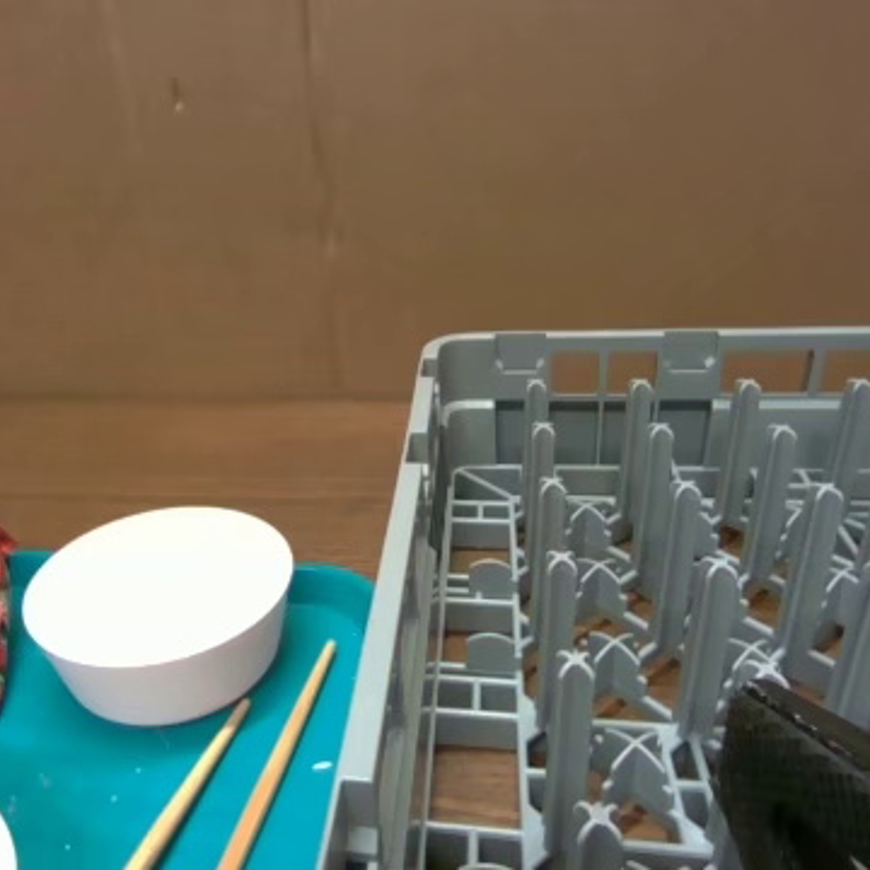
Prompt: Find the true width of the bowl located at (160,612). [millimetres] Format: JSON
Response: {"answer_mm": 110}

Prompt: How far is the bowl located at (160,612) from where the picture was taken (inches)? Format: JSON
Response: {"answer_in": 14.6}

